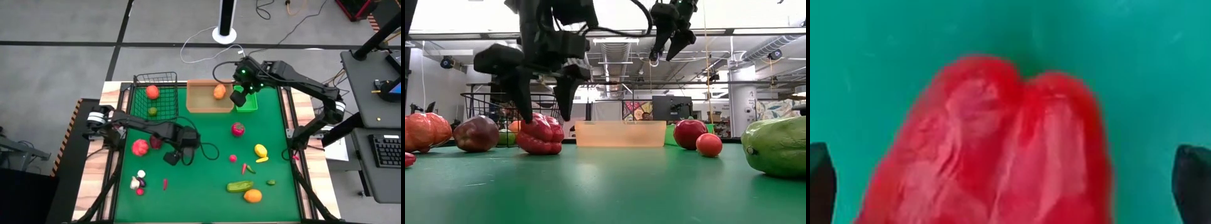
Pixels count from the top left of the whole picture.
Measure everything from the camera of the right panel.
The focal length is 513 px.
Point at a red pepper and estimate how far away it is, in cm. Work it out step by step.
Location: (986, 217)
Edge pixels: (863, 206), (1110, 206)
Apparent size = 1110 - 863 = 247 px
Real size ≈ 5.5 cm
Depth = focal length · real size / apparent size = 513 · 5.5 / 247 = 11.4 cm
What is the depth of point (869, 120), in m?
0.16
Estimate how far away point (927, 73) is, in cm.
15.8
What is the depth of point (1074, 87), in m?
0.12
